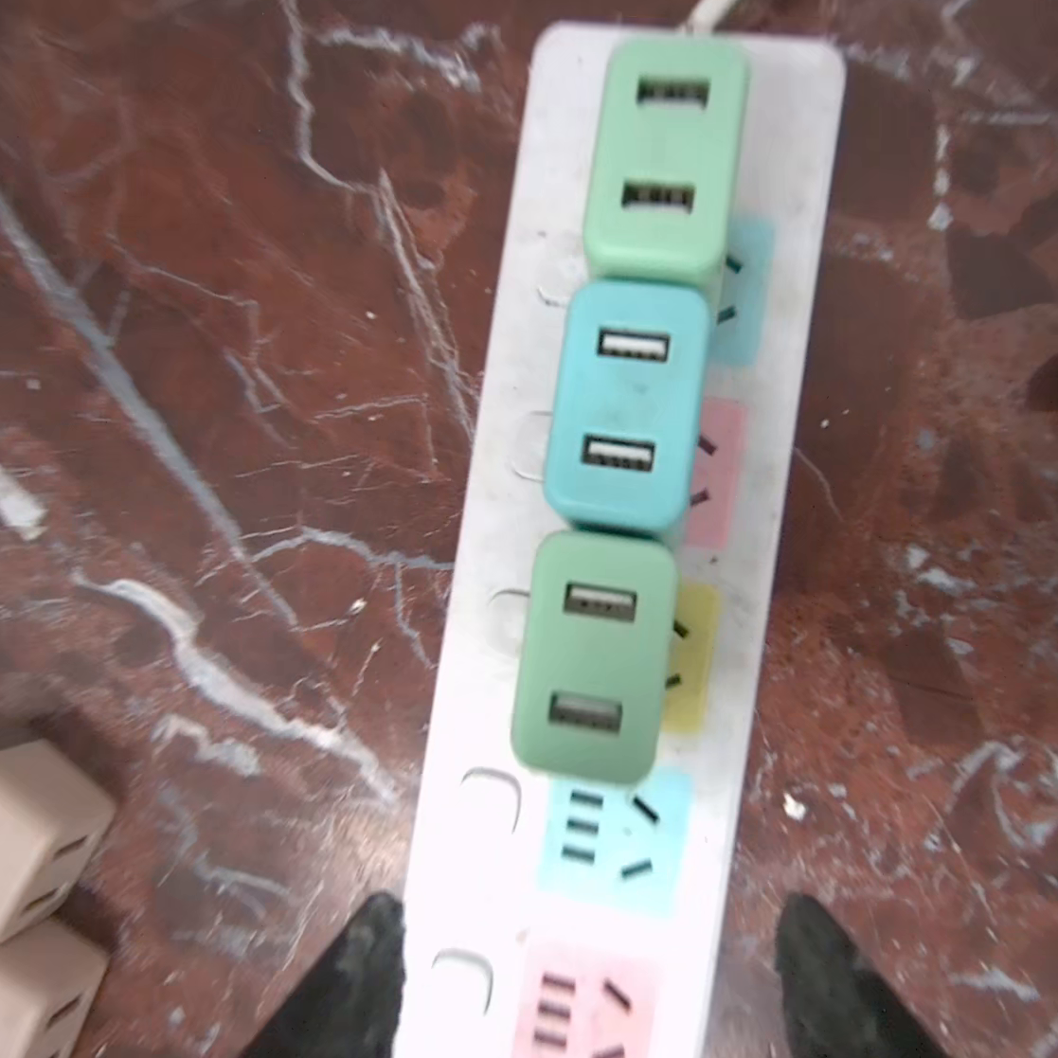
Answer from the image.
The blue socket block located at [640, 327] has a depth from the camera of 4 inches.
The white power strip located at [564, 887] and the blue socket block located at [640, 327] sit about 5 inches from each other.
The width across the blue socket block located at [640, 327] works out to 1 inch.
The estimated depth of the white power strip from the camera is 6 inches.
